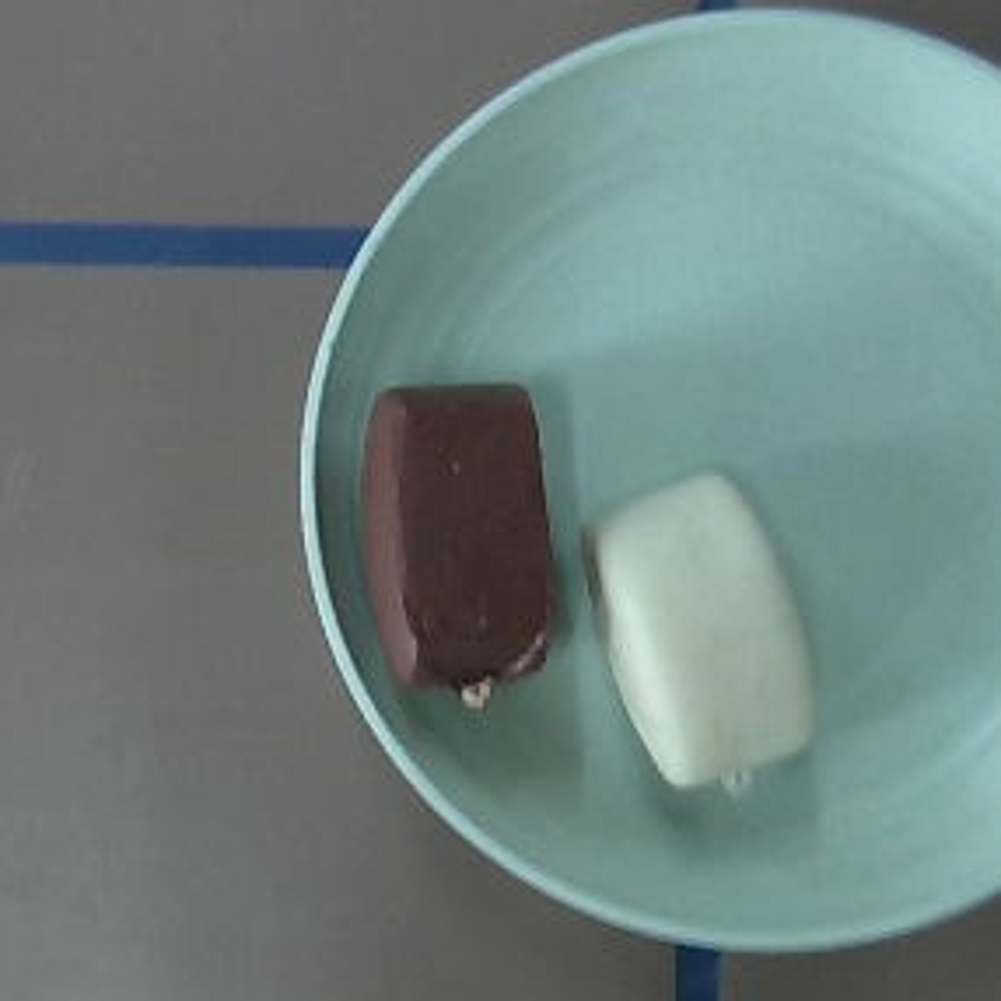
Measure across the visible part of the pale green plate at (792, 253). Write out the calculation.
True size: about 19.9 cm
Edge pixels: (770, 12), (770, 946)
Size in pixels = 946 - 12 = 934 px
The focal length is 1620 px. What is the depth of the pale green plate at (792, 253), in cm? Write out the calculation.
Distance = focal length * true size / size in pixels = 1620 * 19.9 / 934 = 34.5 cm
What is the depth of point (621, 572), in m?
0.34
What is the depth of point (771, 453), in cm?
36.8
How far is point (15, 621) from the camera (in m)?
0.38
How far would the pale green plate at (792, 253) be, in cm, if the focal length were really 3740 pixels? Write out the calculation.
Distance = focal length * true size / size in pixels = 3740 * 19.9 / 934 = 79.7 cm
